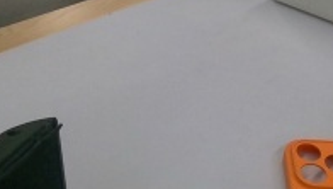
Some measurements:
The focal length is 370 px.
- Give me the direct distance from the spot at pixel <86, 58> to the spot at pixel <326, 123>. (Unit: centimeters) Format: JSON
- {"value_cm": 23.7}
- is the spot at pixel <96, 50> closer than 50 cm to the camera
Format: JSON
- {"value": true}
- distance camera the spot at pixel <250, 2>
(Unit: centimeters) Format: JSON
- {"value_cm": 47.1}
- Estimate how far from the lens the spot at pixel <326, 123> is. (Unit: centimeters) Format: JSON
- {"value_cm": 28.7}
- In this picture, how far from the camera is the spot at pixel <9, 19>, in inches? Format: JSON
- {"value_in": 70.4}
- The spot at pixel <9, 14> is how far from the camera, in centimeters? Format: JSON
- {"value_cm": 182.9}
